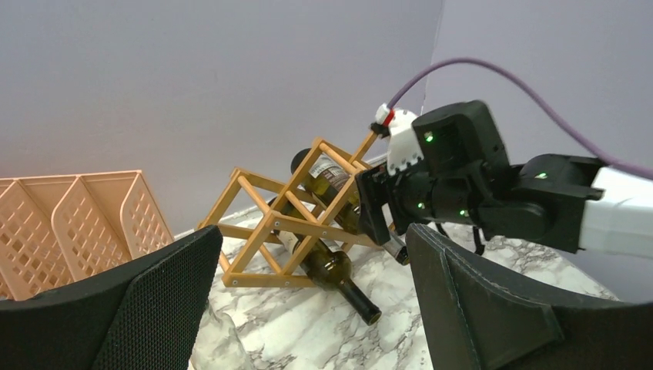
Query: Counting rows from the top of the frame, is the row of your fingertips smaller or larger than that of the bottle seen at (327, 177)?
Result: larger
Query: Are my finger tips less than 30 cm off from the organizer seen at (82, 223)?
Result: no
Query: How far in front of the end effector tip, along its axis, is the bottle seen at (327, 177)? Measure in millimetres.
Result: 310 mm
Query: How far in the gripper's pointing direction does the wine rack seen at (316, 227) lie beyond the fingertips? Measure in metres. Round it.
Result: 0.20 m
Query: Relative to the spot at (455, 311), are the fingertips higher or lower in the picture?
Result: higher
